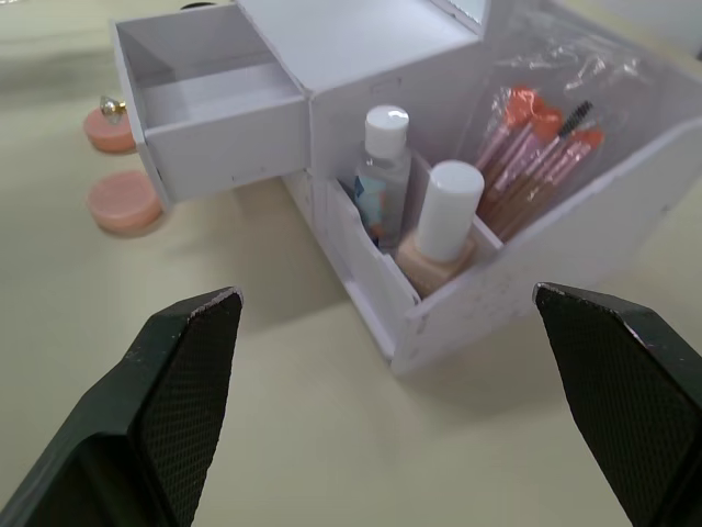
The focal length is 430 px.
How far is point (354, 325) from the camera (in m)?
0.279
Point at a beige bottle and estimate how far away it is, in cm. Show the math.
Pixel: (437, 251)
Opposite edges: (419, 219), (474, 242)
Size in the image = sqrt((474 - 419)^2 + (242 - 219)^2) = 60 px
Actual size: about 3.1 cm
Distance = focal length * actual size / size in the image = 430 * 3.1 / 60 = 22.2 cm
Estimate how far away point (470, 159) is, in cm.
28.8
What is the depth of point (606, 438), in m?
0.075
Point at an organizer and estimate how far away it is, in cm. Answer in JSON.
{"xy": [247, 90], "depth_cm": 30.6}
